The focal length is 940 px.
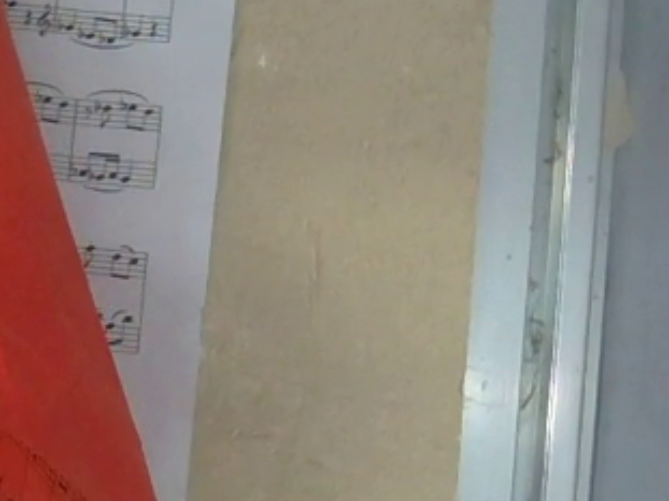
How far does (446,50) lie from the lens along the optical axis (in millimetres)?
280

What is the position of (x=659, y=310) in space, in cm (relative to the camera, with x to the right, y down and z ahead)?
(8.9, 1.8, 28.8)

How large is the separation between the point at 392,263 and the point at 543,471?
0.077m

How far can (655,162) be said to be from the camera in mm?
297

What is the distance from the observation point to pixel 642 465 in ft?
0.931

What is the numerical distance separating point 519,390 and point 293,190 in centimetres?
8.8

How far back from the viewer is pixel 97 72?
0.254 m

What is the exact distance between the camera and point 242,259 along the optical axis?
0.260m

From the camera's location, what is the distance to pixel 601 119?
0.988 ft

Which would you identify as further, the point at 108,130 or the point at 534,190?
the point at 534,190

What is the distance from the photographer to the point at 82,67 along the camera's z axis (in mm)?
253

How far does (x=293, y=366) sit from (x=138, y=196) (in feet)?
0.208

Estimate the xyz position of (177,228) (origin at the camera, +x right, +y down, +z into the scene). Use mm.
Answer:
(-43, -6, 255)

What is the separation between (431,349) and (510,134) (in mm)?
67

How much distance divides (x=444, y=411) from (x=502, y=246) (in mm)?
52

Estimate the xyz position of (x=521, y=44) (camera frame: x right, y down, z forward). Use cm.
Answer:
(5.1, -5.8, 29.1)

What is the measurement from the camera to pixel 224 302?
0.257 m

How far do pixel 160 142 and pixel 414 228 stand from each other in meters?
0.075

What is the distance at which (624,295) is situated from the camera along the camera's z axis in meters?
0.296

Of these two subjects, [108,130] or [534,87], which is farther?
[534,87]
